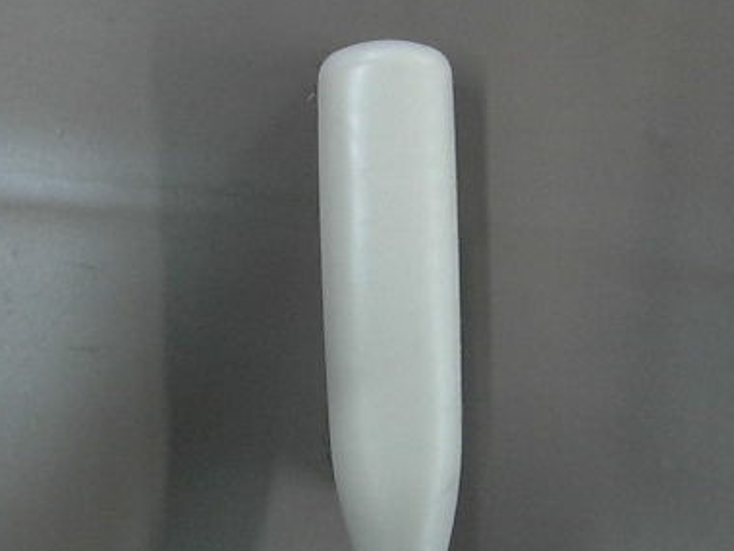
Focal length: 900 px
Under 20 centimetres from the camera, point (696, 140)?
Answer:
no
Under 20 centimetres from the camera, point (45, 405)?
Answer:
no
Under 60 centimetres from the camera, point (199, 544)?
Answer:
yes
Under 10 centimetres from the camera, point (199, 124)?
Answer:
no
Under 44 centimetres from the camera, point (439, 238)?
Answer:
yes
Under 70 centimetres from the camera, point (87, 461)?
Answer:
yes
